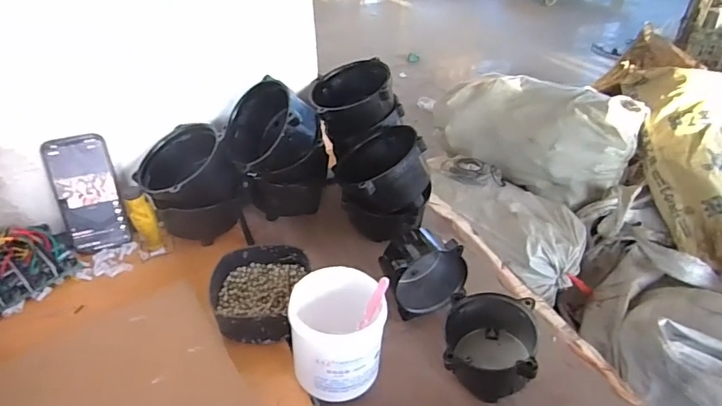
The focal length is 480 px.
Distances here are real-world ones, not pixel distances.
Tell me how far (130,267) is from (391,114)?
43.9 centimetres

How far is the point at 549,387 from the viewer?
519mm

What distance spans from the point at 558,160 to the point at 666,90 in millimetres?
448

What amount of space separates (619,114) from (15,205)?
1.543 metres

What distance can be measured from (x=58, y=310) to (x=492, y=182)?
1.328 meters

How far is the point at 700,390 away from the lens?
3.413 ft

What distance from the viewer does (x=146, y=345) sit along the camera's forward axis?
1.783 feet

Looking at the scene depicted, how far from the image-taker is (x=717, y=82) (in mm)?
1521

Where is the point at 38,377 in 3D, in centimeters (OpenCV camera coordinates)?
(-35.3, 19.0, 52.1)

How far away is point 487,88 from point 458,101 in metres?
0.120

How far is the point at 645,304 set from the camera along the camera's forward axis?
1321 millimetres

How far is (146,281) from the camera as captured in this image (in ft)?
2.091

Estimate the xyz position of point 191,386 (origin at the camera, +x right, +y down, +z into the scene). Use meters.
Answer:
(-0.177, 0.191, 0.497)

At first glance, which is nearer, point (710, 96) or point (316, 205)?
point (316, 205)

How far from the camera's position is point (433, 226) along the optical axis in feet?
2.430

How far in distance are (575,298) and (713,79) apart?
82.7 cm

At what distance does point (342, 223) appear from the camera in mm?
759

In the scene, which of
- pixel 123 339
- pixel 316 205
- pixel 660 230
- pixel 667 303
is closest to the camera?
pixel 123 339

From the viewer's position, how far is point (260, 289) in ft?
1.974

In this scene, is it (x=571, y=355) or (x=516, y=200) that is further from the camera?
(x=516, y=200)

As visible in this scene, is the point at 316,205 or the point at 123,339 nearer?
the point at 123,339

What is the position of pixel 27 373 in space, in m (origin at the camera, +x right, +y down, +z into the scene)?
(-0.368, 0.188, 0.525)

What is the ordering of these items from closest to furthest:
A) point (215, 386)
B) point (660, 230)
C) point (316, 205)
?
1. point (215, 386)
2. point (316, 205)
3. point (660, 230)
